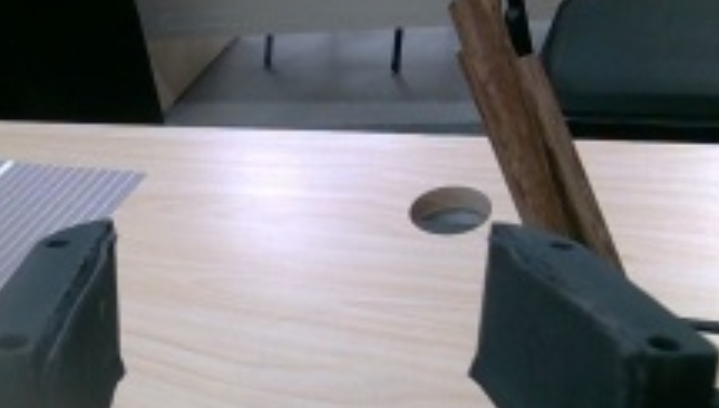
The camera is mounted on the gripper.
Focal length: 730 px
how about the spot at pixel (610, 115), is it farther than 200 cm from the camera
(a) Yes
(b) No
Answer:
(b) No
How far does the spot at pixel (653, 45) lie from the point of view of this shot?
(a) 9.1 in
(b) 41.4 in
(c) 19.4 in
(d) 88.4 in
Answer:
(b) 41.4 in
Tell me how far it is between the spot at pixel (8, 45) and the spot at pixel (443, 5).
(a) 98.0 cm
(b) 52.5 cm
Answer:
(a) 98.0 cm
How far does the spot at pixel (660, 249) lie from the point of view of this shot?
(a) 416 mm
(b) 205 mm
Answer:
(a) 416 mm
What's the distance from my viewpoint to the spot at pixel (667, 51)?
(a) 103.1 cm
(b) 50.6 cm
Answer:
(a) 103.1 cm
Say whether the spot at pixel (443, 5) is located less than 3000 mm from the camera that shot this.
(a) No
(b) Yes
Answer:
(b) Yes
